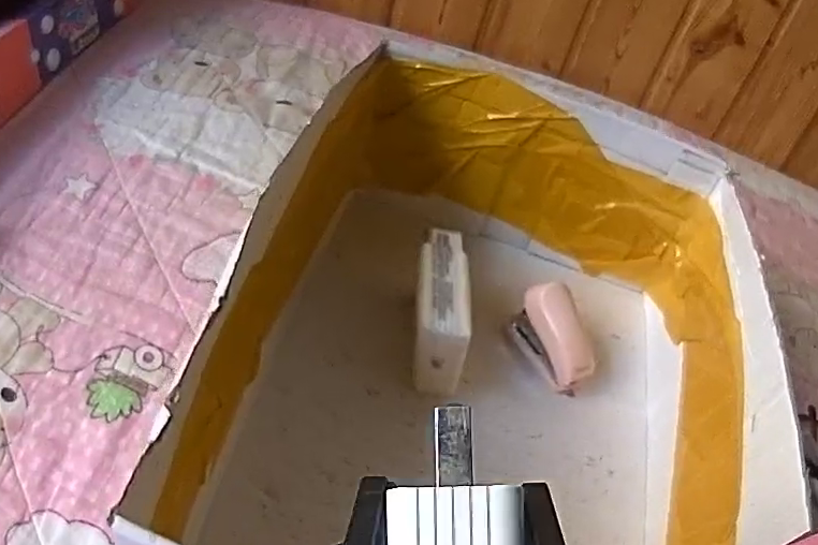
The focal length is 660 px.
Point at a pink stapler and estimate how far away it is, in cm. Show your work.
Position in the image: (556, 335)
Edge pixels: (529, 287), (574, 393)
Size in the image = √((574 - 529)² + (393 - 287)²) = 115 px
Physical size ≈ 6.5 cm
Distance = focal length × physical size / size in the image = 660 × 6.5 / 115 = 37.3 cm
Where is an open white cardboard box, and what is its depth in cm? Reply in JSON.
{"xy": [768, 370], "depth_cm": 27.1}
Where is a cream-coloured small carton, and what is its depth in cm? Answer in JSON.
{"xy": [443, 308], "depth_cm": 32.5}
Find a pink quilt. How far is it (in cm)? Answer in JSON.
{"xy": [52, 306], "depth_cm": 32.5}
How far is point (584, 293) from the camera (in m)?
0.438
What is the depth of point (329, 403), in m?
0.335
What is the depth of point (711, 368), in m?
0.329
